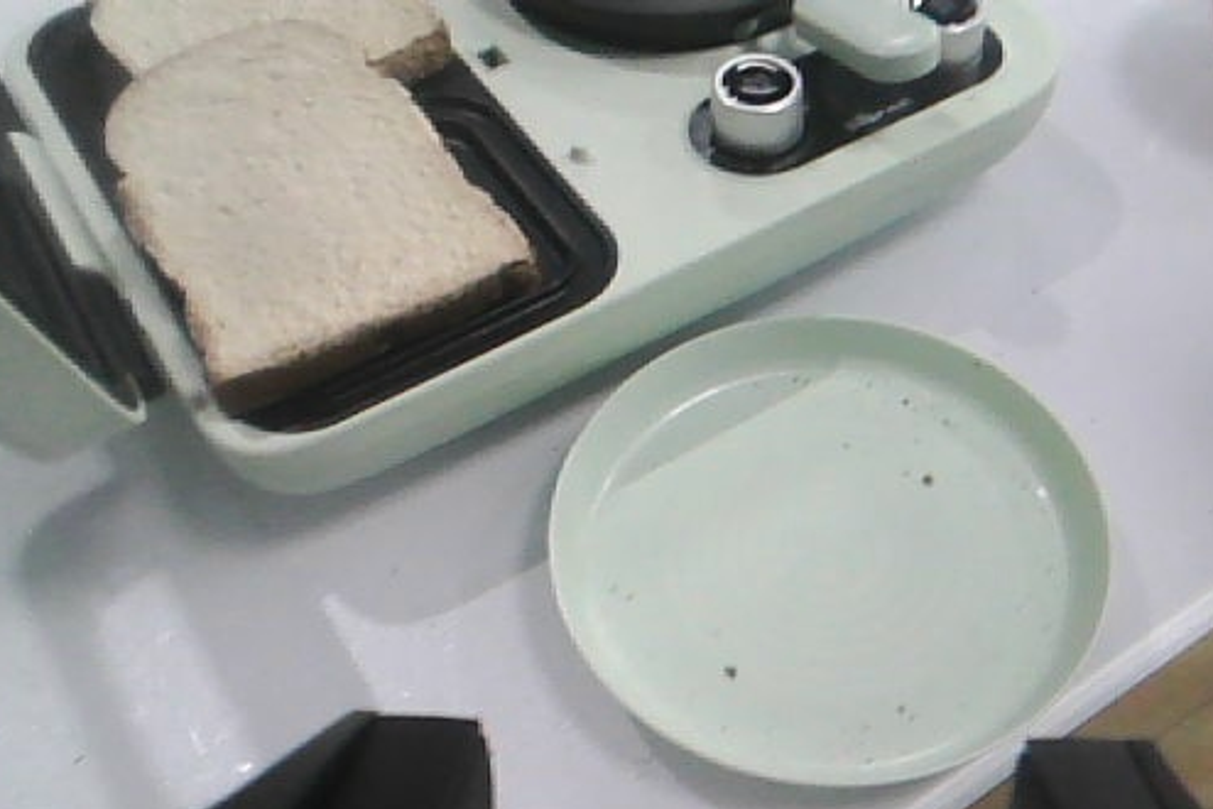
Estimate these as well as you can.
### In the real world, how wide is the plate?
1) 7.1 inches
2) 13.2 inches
1) 7.1 inches

